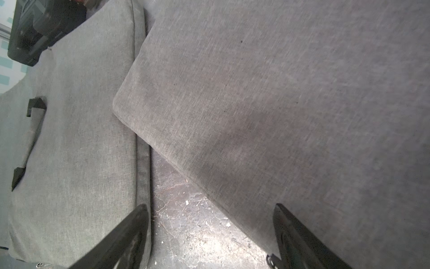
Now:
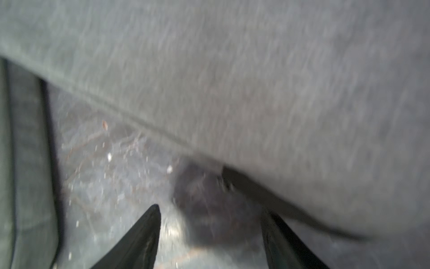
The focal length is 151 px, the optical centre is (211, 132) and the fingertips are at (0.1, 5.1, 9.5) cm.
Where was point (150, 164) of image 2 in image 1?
[214, 216]
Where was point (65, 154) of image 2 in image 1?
[159, 192]
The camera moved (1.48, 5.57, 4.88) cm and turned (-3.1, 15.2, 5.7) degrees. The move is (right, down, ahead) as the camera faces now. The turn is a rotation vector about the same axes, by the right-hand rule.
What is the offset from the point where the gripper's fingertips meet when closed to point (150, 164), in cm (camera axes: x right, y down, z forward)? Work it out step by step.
Same point in image 1: (214, 216)
Lens distortion: small, but non-square pixels can throw off triangulation
Estimated depth ≈ 11.7 cm
Right of the camera ≈ -4.8 cm
Down from the camera ≈ 2.3 cm
From the fingertips = (right, down, depth) - fingertips = (-4.8, 2.3, 11.7) - (0.1, 5.1, 9.5) = (-4.9, -2.8, 2.2) cm
Between the fingers? no
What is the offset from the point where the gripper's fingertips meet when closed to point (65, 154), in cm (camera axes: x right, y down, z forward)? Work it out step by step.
Same point in image 1: (159, 192)
Lens distortion: small
Corrected for the turn = (159, 192) rotated by (3.1, -15.2, -5.7) degrees = (117, 198)
Shift in x = 117 - 65 = 52 px
Pixels from centre = 117 - 211 = -94 px
Depth = (focal length * move right - pixels from centre * move ahead) / shift = (151 * 1.48 - (-94) * 4.88) / 52 = (223.48 - (-458.72)) / 52 = 682.2 / 52 = 13.1 cm
Right of the camera ≈ -12.8 cm
Down from the camera ≈ 1.8 cm
From the fingertips = (right, down, depth) - fingertips = (-12.8, 1.8, 13.1) - (0.1, 5.1, 9.5) = (-12.9, -3.3, 3.6) cm
Between the fingers? no
